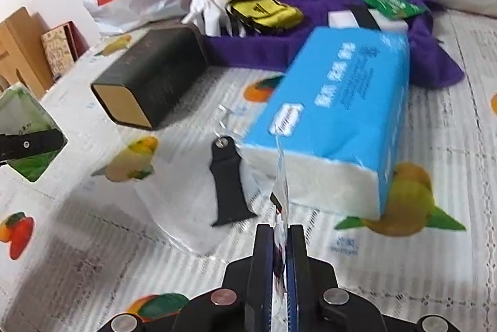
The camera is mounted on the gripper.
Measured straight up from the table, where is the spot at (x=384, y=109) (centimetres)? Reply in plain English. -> It's 5.6 cm up.
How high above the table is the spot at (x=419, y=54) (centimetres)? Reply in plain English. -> Its height is 3.1 cm.
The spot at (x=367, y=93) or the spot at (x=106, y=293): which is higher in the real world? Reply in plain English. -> The spot at (x=367, y=93) is higher.
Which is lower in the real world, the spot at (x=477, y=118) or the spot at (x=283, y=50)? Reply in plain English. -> The spot at (x=477, y=118) is lower.
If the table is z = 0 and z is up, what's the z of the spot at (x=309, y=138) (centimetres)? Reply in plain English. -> It's 5.6 cm up.
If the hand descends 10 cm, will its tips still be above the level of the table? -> no
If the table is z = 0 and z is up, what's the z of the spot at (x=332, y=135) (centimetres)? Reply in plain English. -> Its height is 5.6 cm.
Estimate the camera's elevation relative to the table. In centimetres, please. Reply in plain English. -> The camera is at 18.8 cm.
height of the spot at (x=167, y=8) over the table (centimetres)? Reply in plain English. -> Its height is 3.2 cm.
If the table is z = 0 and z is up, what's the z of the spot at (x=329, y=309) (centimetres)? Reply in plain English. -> It's 10.4 cm up.
